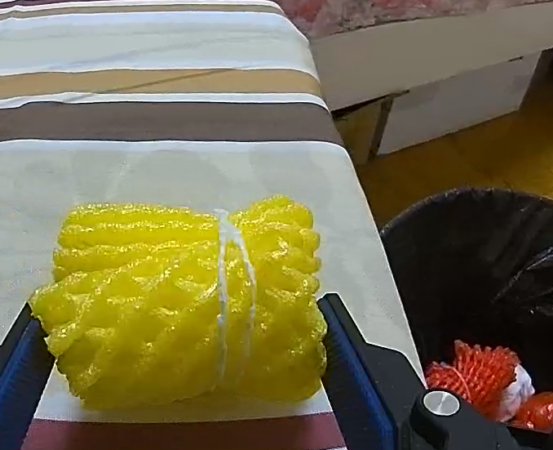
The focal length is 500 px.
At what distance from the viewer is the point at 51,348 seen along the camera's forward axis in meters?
0.091

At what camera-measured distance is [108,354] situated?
0.301ft

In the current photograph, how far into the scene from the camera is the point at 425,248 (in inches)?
12.55

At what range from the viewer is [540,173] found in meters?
1.261

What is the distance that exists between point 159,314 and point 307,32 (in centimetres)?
69.9

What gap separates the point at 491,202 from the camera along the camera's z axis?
32.5cm

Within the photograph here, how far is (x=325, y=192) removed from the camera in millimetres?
206

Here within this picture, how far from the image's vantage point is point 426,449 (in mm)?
75

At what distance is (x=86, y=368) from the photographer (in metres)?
0.092

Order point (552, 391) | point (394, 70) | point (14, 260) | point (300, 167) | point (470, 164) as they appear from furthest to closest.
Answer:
point (470, 164) > point (394, 70) > point (552, 391) > point (300, 167) > point (14, 260)

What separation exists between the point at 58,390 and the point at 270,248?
79mm

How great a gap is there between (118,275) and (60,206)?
0.310 feet

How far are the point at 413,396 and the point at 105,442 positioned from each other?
3.43 inches

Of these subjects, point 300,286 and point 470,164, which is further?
point 470,164

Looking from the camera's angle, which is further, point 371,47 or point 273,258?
point 371,47

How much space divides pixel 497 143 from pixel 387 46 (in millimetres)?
636

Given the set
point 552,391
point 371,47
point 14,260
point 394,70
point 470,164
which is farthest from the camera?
point 470,164

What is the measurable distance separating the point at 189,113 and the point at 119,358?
15.5 cm

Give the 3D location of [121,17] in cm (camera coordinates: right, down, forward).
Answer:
(-9.4, -12.9, 28.4)

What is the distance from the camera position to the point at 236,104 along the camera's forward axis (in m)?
0.235

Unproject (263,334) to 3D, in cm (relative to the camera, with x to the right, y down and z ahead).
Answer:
(-0.2, 2.2, 10.1)

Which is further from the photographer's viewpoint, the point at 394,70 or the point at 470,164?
the point at 470,164

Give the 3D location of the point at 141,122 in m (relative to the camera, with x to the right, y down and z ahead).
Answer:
(-0.060, -0.046, 0.217)
